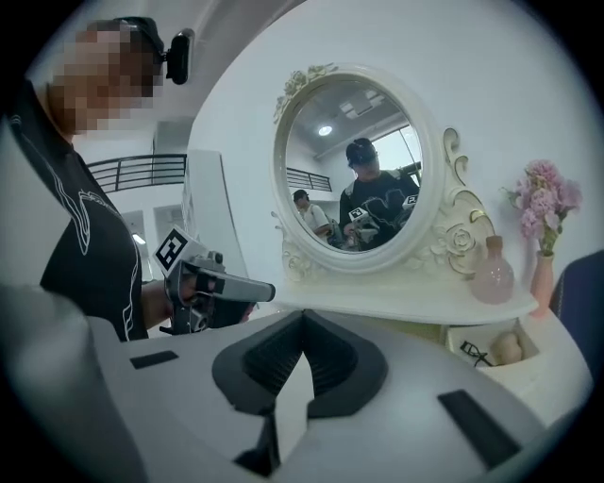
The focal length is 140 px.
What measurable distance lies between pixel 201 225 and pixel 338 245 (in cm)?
88.7

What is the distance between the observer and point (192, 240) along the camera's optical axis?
0.172m

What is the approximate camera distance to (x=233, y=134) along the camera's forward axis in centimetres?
76.8

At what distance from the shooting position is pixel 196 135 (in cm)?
156.3

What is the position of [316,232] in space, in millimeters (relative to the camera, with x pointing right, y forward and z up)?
(52, 511, 33)

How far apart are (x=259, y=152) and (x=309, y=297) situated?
2.196ft

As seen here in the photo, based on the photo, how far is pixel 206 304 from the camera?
0.610ft

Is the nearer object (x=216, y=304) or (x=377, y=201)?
(x=216, y=304)

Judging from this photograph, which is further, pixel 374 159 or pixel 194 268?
pixel 374 159

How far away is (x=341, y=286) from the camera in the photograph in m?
0.441

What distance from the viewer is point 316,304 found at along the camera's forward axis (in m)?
0.376

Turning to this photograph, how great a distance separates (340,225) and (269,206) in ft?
1.112

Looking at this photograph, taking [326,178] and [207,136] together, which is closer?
[326,178]

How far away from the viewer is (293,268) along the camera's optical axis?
0.558 metres

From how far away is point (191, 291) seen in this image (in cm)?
17.0

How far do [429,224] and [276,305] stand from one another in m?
0.509

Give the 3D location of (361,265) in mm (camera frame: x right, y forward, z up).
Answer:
(161, 367, -64)
